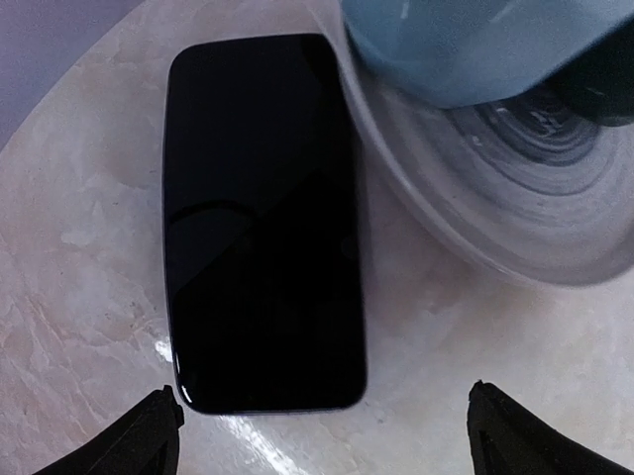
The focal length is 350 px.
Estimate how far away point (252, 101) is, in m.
0.122
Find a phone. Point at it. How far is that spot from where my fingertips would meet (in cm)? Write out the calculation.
Where the fingertips would meet: at (322, 411), depth ≈ 9.4 cm
Phone: at (263, 274), depth ≈ 11.9 cm
Ahead = object depth - fingertip depth = 11.9 - 9.4 = 2.5 cm
Right of the fingertips ≈ -2.0 cm
Down from the fingertips ≈ -3.8 cm
Total distance = √(ahead² + right² + down²) = √(2.5² + (-2.0)² + (-3.8)²) = 5.0 cm
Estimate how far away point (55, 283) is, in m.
0.126
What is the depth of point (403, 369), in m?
0.129
